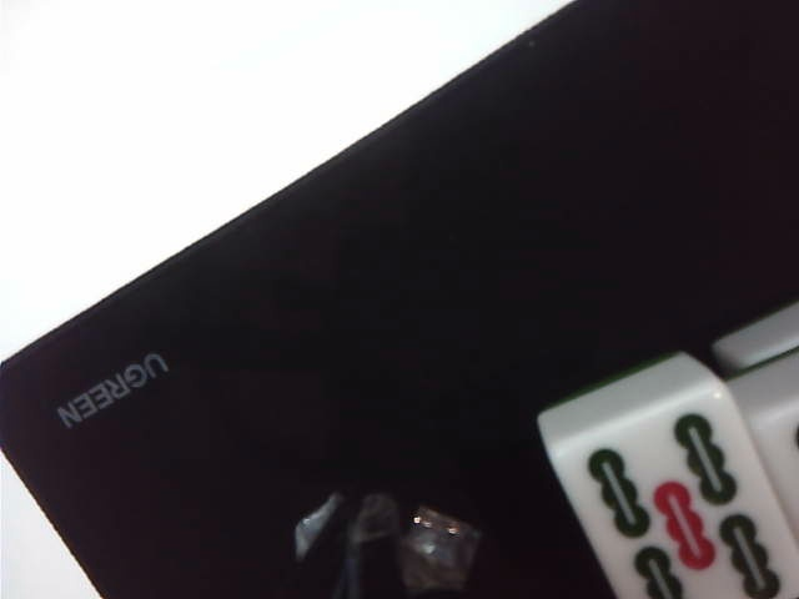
the pale printed logo lateral displacement from the fingertips: left: 7.3 cm
the pale printed logo approach-axis distance ahead of gripper: 5.9 cm
